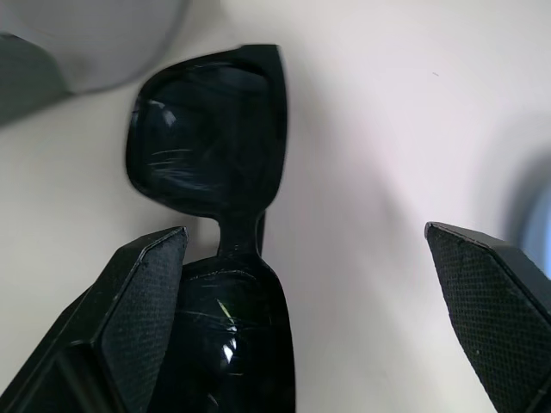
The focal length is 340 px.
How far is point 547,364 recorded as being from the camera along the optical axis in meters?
0.057

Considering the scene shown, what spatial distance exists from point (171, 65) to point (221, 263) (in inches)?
2.83

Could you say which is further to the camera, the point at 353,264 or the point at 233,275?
the point at 353,264

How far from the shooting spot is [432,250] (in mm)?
98

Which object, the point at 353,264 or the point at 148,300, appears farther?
the point at 353,264

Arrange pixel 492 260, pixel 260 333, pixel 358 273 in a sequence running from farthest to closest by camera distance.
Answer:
pixel 358 273 > pixel 260 333 > pixel 492 260

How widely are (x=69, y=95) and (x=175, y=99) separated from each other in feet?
0.141

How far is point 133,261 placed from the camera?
69mm

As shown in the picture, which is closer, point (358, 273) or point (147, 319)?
point (147, 319)

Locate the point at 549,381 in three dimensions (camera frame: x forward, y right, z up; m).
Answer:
(0.057, 0.047, -0.030)

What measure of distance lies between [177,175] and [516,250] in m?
0.094

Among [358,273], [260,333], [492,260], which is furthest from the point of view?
[358,273]

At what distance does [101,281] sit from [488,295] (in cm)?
8.0

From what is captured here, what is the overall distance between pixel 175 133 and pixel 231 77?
0.090ft

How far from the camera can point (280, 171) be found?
0.123 m

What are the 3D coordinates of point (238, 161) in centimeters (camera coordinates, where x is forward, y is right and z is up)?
(11.3, -1.1, 1.5)

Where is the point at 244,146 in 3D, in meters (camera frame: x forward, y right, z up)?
(0.115, -0.009, 0.020)

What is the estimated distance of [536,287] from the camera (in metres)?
0.062

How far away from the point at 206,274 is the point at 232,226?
18 mm

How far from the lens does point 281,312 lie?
11.3cm

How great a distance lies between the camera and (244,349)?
9.9 cm

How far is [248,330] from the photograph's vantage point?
0.101m

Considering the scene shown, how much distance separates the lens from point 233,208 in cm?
11.0
